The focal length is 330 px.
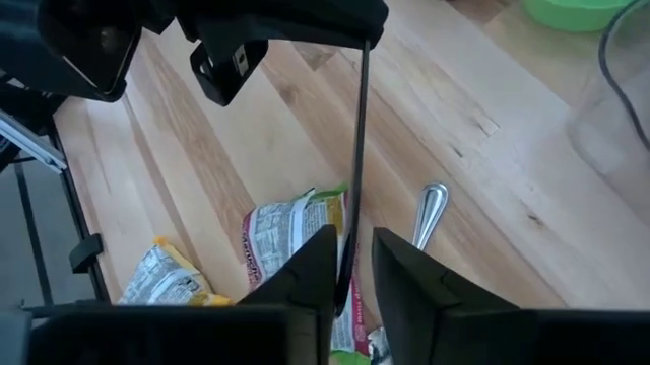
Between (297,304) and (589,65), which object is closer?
(297,304)

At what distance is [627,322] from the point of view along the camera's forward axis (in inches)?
1.38

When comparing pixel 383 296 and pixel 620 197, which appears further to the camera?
pixel 620 197

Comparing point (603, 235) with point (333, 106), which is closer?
point (603, 235)

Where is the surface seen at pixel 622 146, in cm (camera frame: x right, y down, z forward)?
(20.7, -2.8, 22.9)

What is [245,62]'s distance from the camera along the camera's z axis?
208 millimetres

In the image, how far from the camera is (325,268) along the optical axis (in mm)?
74

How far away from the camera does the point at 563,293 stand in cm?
22.8

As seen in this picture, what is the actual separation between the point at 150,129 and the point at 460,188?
382 mm

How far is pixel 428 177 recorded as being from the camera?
0.912 ft

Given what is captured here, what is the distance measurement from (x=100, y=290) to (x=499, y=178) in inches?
18.47

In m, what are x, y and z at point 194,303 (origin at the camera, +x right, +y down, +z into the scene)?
(-0.125, 0.112, 0.312)

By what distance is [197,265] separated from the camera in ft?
1.18

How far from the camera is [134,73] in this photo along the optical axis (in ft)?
1.52

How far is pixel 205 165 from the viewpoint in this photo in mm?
379

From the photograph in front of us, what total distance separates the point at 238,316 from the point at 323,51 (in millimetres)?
344

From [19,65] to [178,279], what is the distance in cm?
24.7

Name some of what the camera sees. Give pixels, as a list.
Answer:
- thin dark rod (358, 152)
